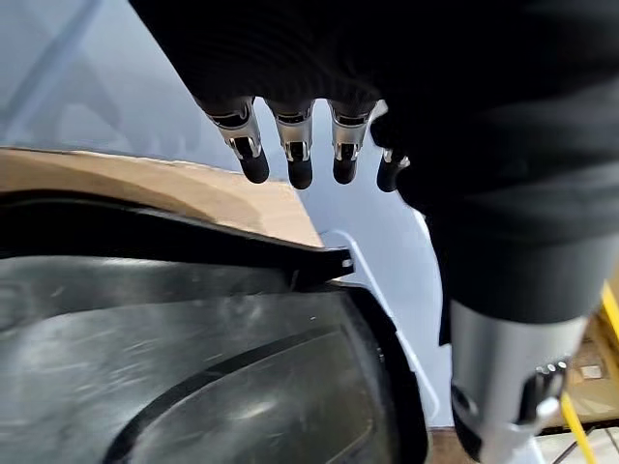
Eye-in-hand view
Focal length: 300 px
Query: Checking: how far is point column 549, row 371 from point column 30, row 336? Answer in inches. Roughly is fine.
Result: Around 5 inches, point to point.
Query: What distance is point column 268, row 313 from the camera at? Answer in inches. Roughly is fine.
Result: It's 5 inches away.
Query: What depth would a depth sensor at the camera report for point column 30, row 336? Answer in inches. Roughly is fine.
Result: Somewhere near 3 inches.
